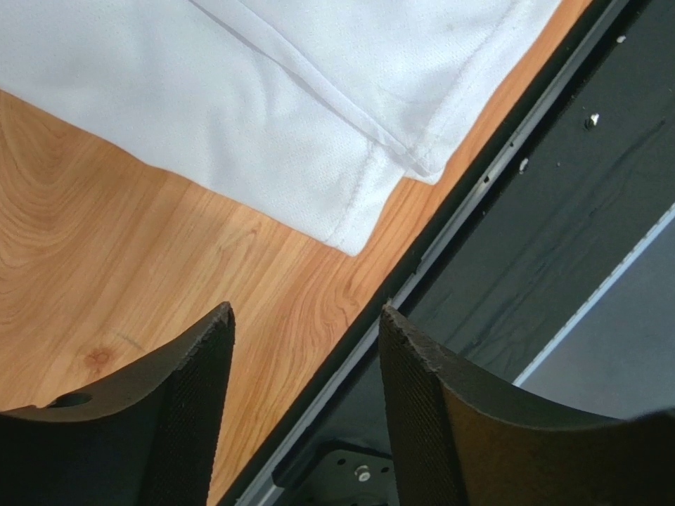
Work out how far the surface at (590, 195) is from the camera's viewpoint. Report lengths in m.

about 0.270 metres

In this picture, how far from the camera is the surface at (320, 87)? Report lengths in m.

about 0.183 metres

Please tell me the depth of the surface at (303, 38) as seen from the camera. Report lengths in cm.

about 17.5 centimetres

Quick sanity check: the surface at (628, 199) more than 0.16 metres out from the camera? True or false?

true

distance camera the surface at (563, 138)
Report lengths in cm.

about 24.7 centimetres

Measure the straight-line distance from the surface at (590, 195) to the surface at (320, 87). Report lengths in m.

about 0.178 metres

